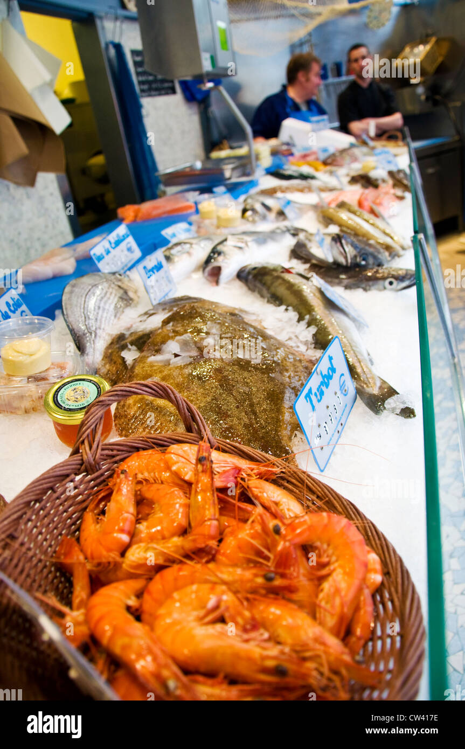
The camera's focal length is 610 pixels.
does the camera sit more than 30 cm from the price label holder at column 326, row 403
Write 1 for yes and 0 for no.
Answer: 1
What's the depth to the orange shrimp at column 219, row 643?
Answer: Somewhere near 34.6 cm.
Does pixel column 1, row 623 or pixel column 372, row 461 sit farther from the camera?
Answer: Pixel column 372, row 461.
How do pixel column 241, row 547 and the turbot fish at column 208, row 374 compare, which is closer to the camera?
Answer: The nearer one is pixel column 241, row 547.
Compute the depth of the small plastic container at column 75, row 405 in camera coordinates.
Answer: Depth: 56.9 cm.
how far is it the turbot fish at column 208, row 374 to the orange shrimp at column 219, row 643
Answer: The distance is about 30.6 cm.
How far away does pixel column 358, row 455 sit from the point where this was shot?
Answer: About 54.1 cm from the camera.
